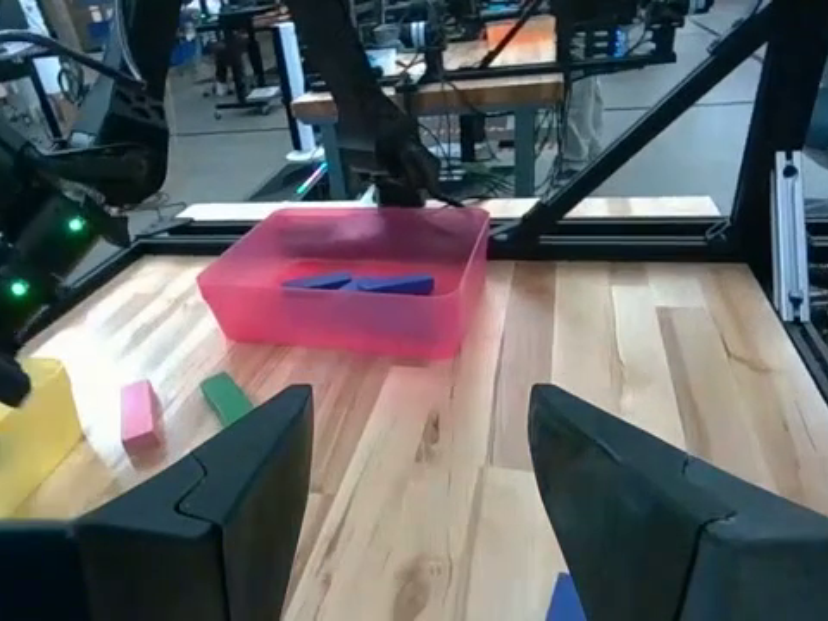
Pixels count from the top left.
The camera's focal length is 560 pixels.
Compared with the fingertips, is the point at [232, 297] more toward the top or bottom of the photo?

Top

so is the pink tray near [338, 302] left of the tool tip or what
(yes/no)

Yes

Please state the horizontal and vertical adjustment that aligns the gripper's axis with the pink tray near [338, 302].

Left: 44 mm, down: 98 mm

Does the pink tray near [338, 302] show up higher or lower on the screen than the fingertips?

Higher

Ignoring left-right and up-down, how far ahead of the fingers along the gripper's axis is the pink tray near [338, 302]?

358 mm

